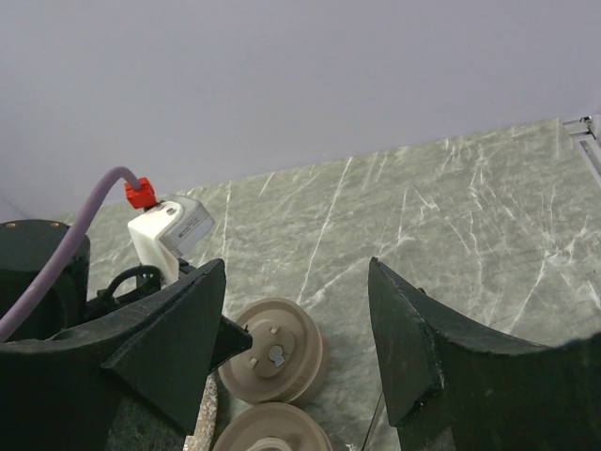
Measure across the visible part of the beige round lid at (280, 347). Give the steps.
Real size ≈ 10.4 cm
Endpoints: (261, 402), (296, 306)
Size in the image = √((296 - 261)² + (402 - 306)²) = 102 px
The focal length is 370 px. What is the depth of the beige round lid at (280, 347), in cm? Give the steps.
Depth = focal length · real size / size in the image = 370 · 10.4 / 102 = 37.7 cm
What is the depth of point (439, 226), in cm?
50.4
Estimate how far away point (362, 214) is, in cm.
56.3
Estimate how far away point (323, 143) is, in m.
0.647
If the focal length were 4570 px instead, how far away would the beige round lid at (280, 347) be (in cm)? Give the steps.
Depth = focal length · real size / size in the image = 4570 · 10.4 / 102 = 466.0 cm
